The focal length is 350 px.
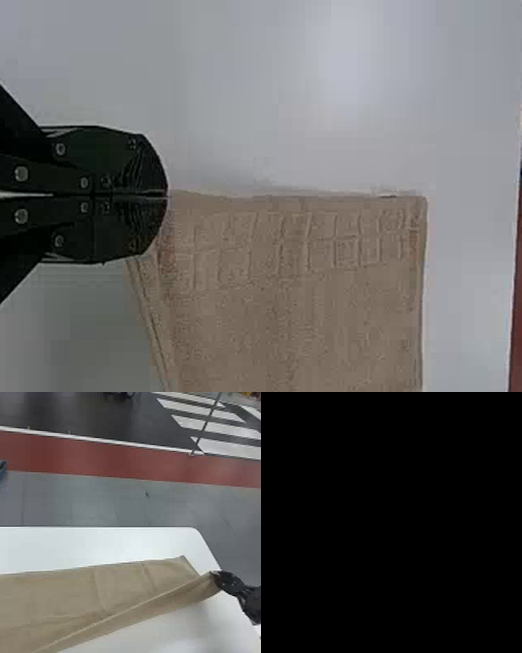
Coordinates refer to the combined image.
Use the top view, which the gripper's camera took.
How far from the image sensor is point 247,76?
0.310 m

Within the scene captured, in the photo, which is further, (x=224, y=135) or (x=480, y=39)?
(x=480, y=39)

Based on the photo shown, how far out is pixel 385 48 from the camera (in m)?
0.366

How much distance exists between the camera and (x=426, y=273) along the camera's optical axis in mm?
405

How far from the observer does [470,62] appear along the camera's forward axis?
0.420 m

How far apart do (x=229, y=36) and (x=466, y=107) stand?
0.308 meters

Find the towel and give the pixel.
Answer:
[307,303]

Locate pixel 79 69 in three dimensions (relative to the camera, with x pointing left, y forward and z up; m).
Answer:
(0.128, 0.257, 0.090)

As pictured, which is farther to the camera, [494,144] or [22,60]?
[494,144]

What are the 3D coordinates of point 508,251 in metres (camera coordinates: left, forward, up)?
(-0.346, 0.468, -0.079)

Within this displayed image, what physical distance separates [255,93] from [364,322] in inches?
10.31

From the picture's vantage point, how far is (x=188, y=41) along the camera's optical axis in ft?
0.948

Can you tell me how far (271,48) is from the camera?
12.58 inches

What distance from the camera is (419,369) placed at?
0.408 m

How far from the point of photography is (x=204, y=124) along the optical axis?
29.5 cm

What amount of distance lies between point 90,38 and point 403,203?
1.083 feet

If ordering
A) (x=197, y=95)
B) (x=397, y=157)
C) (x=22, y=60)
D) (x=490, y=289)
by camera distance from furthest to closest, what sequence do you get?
(x=490, y=289), (x=397, y=157), (x=197, y=95), (x=22, y=60)

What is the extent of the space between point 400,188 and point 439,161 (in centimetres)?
6.9
